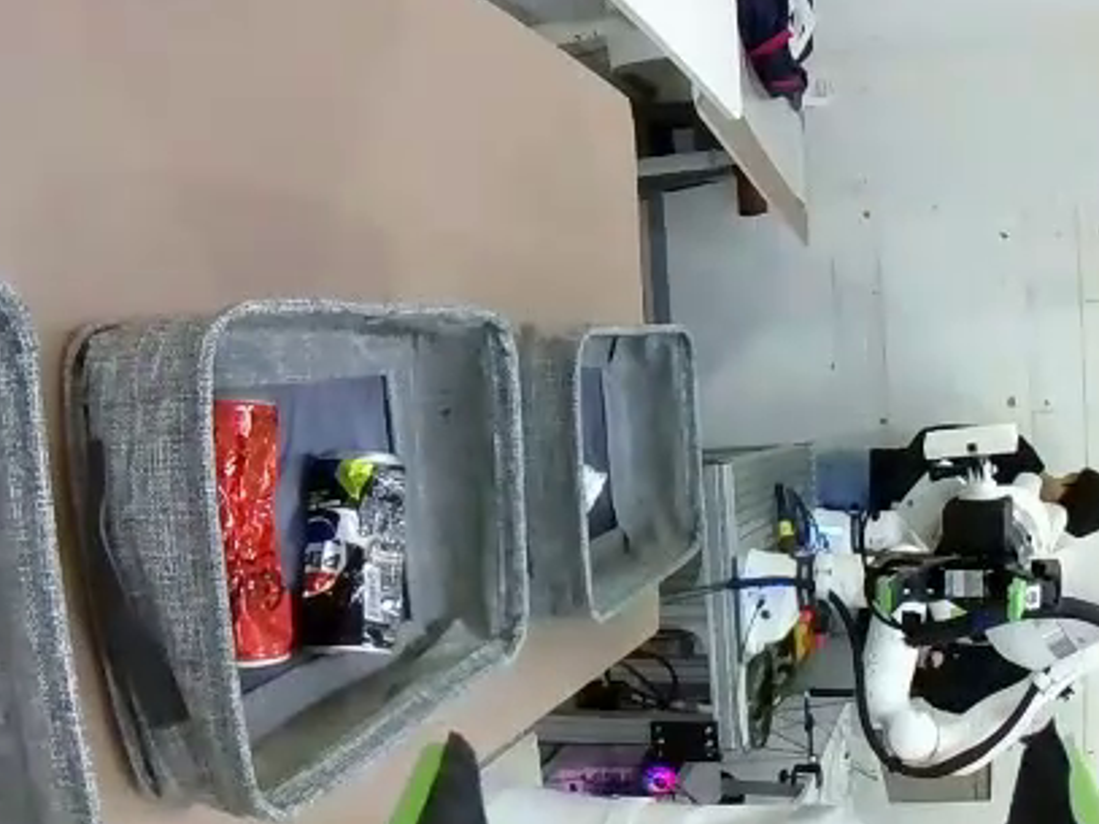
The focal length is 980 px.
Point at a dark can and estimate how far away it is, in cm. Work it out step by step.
Pixel: (352, 609)
Opposite edges: (352, 455), (352, 649)
Size in pixels = 649 − 455 = 194 px
Actual size ≈ 10.6 cm
Distance from the camera = focal length × actual size ÷ size in pixels = 980 × 10.6 ÷ 194 = 53.5 cm
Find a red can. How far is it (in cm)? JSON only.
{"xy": [244, 425], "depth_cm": 42.1}
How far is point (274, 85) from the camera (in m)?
0.486
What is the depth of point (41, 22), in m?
0.326
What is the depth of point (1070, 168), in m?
3.272
